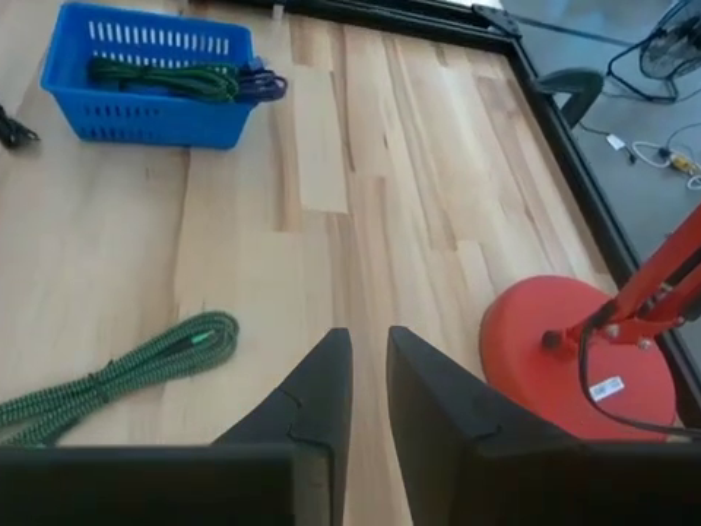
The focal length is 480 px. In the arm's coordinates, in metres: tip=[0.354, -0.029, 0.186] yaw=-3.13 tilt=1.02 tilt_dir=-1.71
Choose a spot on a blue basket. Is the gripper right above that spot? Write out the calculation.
Blue basket: pixel (138, 37)
Where the gripper would land: (266, 504)
Offset right in the picture ≈ -0.147 m
Offset up in the picture ≈ 0.354 m
Picture right, in the arm's axes = (cos(yaw), sin(yaw)) = (cos(-3.13), sin(-3.13)) = (-1.000, -0.012)
Picture up, in the arm's axes = (-sin(yaw), cos(yaw)) = (0.012, -1.000)
Move = offset right × picture right + offset up × picture up = -0.147 × (-1.000, -0.012) + 0.354 × (0.012, -1.000) = (0.151, -0.352) m
Goal = tip + move = (0.354, -0.029) + (0.151, -0.352) = (0.505, -0.381) m
Distance to move = √(0.151² + (-0.352)²) = 0.383 m
Lined up (within 0.02 m)? 0.383 ≥ 0.02, so no
